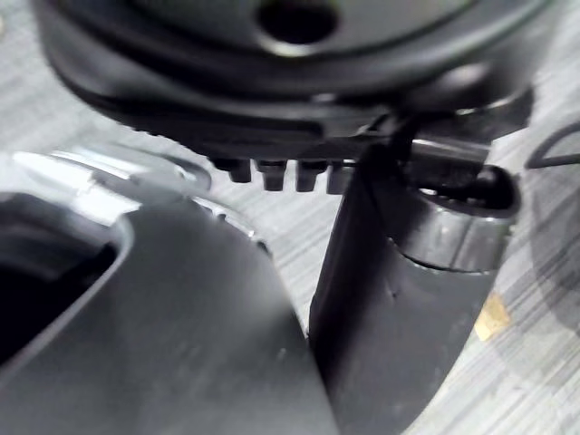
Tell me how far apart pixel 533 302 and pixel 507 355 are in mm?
189

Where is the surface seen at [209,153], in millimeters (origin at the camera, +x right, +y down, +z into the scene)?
(-26, -22, 76)

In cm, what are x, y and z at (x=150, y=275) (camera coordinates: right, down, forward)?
(-5.5, 1.6, 9.9)

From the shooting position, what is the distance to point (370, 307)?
0.184 feet

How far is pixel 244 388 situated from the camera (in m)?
0.064

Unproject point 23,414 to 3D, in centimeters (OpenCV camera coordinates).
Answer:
(-5.5, 3.6, 5.1)

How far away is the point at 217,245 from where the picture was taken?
0.404 feet

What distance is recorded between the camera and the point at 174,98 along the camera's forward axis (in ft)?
0.166

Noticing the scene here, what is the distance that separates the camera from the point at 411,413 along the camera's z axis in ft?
0.203

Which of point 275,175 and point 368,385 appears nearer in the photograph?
point 368,385

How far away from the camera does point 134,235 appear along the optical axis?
0.385ft

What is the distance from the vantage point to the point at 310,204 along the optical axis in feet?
2.024

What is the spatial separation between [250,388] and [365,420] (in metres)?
0.028

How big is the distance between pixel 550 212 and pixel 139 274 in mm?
1078

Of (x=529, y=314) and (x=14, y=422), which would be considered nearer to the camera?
(x=14, y=422)

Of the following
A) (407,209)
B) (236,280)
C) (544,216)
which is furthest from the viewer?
(544,216)

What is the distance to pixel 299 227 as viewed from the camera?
0.621 meters

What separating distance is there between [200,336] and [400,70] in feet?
0.241

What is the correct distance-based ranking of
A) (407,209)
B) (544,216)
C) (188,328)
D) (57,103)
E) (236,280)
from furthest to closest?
(544,216) → (57,103) → (236,280) → (188,328) → (407,209)

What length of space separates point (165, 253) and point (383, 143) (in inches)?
3.75

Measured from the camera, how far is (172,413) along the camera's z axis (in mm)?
62

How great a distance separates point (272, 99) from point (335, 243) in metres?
0.035

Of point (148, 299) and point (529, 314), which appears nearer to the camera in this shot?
point (148, 299)
